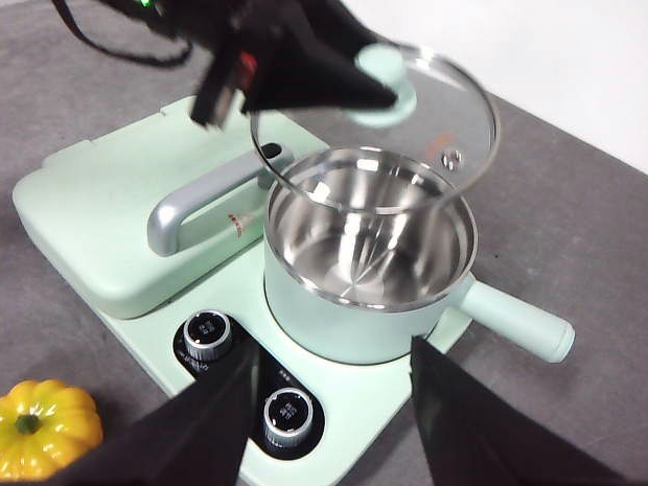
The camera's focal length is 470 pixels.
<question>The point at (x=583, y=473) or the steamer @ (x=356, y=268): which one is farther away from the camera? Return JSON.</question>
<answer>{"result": "steamer @ (x=356, y=268)"}</answer>
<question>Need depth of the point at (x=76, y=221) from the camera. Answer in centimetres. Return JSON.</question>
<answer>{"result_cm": 37.8}</answer>
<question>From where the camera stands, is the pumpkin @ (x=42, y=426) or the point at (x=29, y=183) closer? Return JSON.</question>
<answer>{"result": "pumpkin @ (x=42, y=426)"}</answer>
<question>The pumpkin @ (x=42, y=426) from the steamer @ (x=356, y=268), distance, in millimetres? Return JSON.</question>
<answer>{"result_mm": 242}</answer>
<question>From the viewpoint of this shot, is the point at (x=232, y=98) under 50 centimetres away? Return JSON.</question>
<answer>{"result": true}</answer>
